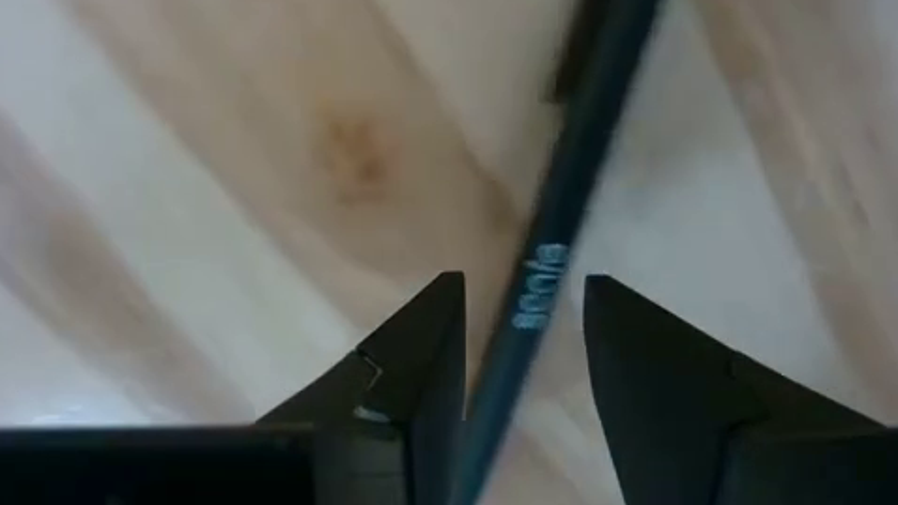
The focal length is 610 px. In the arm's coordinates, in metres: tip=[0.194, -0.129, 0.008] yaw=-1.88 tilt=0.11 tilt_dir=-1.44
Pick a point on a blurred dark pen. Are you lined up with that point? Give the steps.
Blurred dark pen: at (570, 216)
Where the gripper would land: (521, 283)
Error right in the image ≈ 0.008 m
Error up in the image ≈ 0.013 m
Image right, in the arm's axes = (cos(yaw), sin(yaw)) = (cos(-1.88), sin(-1.88)) = (-0.304, -0.953)
Image up, in the arm's axes = (-sin(yaw), cos(yaw)) = (0.953, -0.304)
Move = error right * image right + error up * image up = 0.008 * (-0.304, -0.953) + 0.013 * (0.953, -0.304) = (0.010, -0.012) m
Target = tip + move = (0.194, -0.129) + (0.010, -0.012) = (0.204, -0.141) m
Distance to move = sqrt(0.010^2 + (-0.012)^2) = 0.016 m
Lined up (within 0.02 m)? 0.016 < 0.02, so yes
